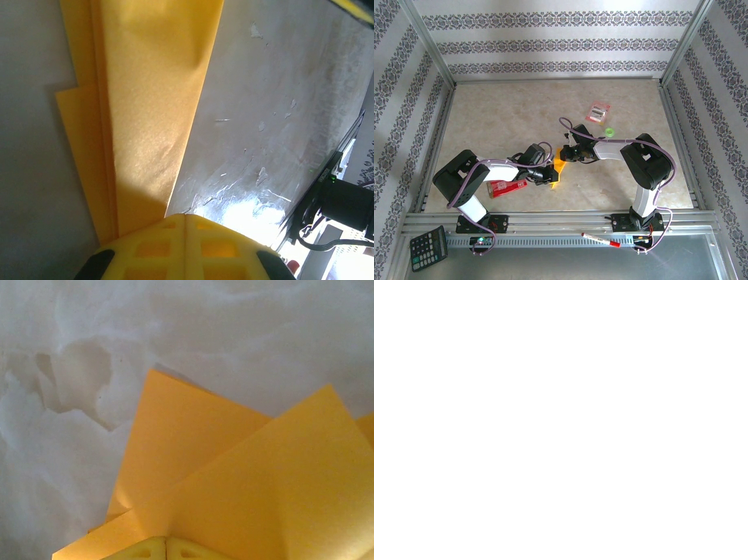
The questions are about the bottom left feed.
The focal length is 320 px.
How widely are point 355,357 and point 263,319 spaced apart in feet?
0.07

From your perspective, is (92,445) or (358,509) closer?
(358,509)

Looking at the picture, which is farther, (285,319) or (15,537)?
(15,537)

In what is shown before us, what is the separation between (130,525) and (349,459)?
6.2cm

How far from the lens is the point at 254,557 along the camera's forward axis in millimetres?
73

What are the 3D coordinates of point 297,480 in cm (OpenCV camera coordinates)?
(2.3, 1.3, 6.9)

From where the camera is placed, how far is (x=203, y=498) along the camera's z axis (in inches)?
3.16

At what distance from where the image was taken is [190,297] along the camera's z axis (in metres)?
0.08

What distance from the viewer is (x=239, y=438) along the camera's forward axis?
0.259 ft

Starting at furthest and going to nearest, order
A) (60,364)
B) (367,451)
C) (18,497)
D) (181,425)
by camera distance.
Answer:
(18,497) > (60,364) > (181,425) > (367,451)

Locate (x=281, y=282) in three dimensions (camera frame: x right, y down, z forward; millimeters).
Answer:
(21, -30, 73)

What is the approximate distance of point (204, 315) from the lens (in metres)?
0.08

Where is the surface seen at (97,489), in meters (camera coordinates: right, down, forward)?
(-0.031, 0.024, 0.107)

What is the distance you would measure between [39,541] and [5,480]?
0.03 meters

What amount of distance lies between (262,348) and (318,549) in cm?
4.6

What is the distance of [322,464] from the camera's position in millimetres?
66

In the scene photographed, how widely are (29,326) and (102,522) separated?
79 millimetres

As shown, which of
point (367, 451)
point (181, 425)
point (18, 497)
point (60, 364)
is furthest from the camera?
point (18, 497)

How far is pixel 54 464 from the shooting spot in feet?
0.39

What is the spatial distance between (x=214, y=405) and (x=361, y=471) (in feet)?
0.12

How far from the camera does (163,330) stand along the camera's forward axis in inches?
3.50

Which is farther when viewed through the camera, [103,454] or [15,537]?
[15,537]

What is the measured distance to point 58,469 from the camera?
11.7 centimetres
